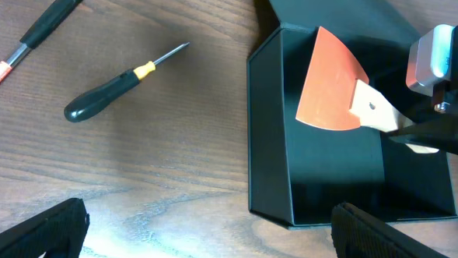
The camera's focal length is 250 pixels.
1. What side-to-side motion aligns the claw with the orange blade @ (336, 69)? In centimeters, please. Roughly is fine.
12 cm right, approximately.
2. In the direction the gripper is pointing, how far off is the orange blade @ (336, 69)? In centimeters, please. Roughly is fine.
Estimated 16 cm.
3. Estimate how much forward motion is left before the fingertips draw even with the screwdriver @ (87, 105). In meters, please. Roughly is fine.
Approx. 0.15 m.
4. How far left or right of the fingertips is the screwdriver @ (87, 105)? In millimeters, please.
Should be 117 mm left.
